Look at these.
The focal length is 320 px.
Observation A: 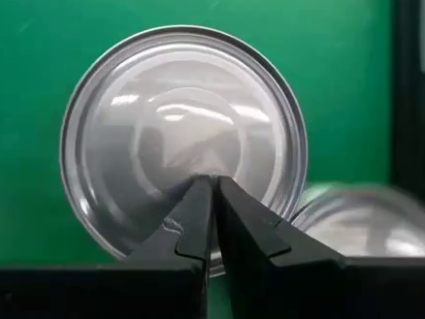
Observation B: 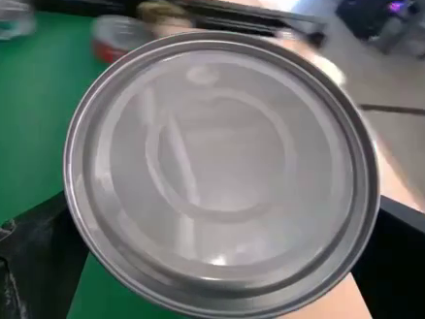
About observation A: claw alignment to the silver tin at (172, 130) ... 2 cm to the left, 2 cm up
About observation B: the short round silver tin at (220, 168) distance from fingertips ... 3 cm
